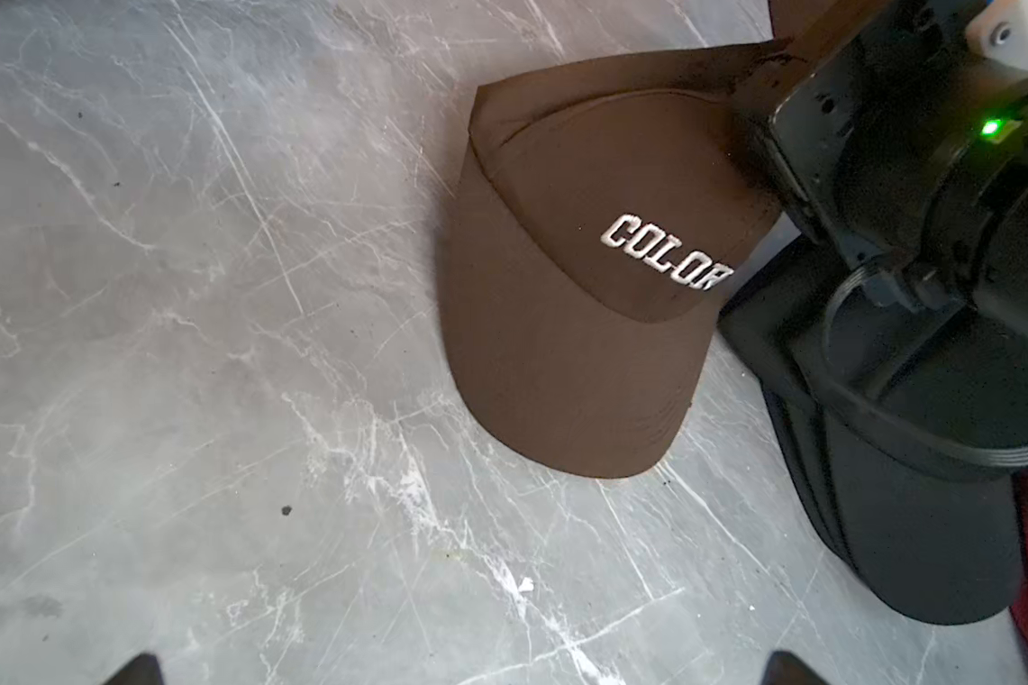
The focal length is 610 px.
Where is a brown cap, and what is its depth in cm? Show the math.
Pixel: (610, 208)
Edge pixels: (440, 266), (743, 259)
Size in pixels = √((743 - 440)² + (266 - 259)²) = 303 px
True size ≈ 14.0 cm
Depth = focal length · true size / size in pixels = 610 · 14.0 / 303 = 28.2 cm
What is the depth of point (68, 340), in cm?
23.8
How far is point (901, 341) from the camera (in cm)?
31.1
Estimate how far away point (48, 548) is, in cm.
22.0
